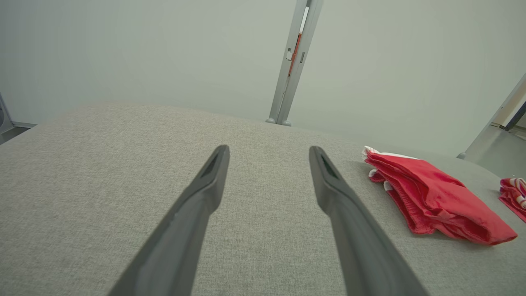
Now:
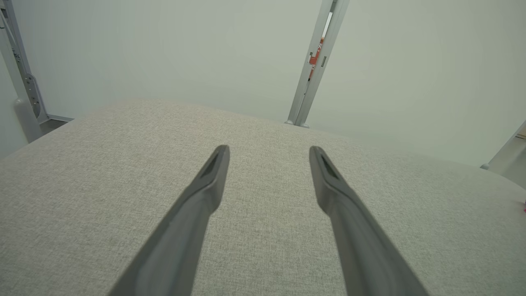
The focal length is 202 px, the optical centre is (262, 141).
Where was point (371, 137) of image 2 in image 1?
[352, 132]
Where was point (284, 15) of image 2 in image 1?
[259, 10]
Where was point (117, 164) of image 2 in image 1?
[74, 175]
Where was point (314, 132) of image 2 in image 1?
[293, 130]
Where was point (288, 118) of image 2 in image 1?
[270, 116]
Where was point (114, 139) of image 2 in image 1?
[73, 148]
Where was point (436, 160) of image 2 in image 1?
[413, 153]
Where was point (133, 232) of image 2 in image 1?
[88, 251]
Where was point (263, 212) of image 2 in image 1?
[234, 219]
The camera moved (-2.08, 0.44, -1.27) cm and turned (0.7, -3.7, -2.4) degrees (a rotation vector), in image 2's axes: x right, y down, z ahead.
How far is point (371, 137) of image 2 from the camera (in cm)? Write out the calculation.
In image 1: (352, 132)
Lens distortion: small
With the camera's turn undone = (352, 132) rotated by (-0.7, 3.7, 2.4) degrees = (368, 138)
Disparity in x = 368 - 371 = -3 px, too small to triangulate
Depth by eye ~ 83.3 cm
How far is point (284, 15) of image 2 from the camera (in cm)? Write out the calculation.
In image 1: (259, 10)
Lens distortion: small
With the camera's turn undone = (259, 10) rotated by (-0.7, 3.7, 2.4) degrees = (277, 13)
Disparity in x = 277 - 284 = -7 px, too small to triangulate
Depth by eye ~ 61.3 cm
